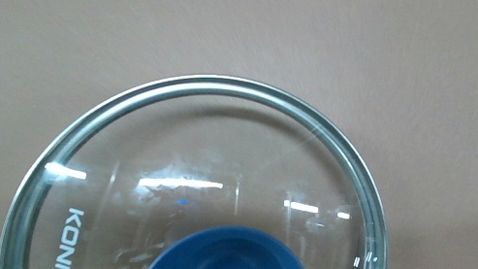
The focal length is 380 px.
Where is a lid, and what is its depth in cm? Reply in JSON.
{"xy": [178, 157], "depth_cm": 17.2}
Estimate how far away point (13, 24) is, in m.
0.197
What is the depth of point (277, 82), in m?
0.205
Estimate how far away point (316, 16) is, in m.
0.207
